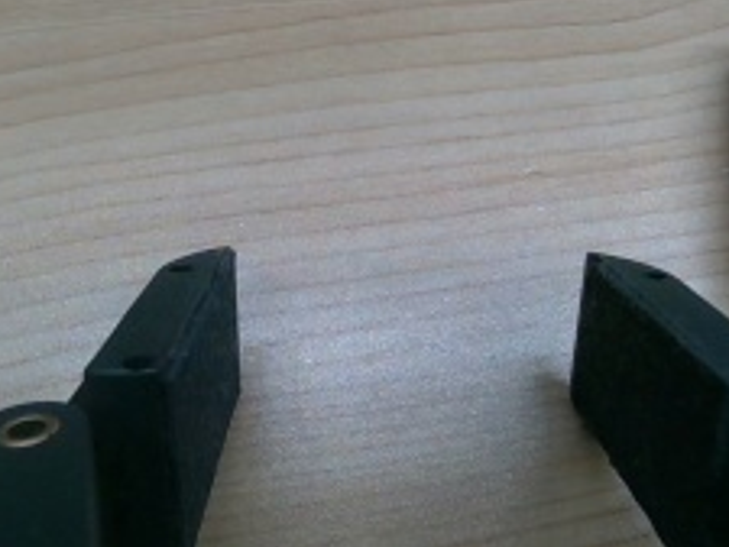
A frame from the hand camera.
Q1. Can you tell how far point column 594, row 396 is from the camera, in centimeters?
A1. Approx. 10.0 centimeters.

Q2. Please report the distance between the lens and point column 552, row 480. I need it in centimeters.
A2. Approx. 10.3 centimeters.

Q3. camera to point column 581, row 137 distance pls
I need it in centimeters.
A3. Approx. 13.6 centimeters.

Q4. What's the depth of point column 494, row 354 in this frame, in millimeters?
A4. Approx. 113 millimeters.

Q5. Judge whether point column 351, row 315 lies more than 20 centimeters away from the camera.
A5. No.

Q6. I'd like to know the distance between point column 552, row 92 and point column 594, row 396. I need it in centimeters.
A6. Approx. 6.8 centimeters.

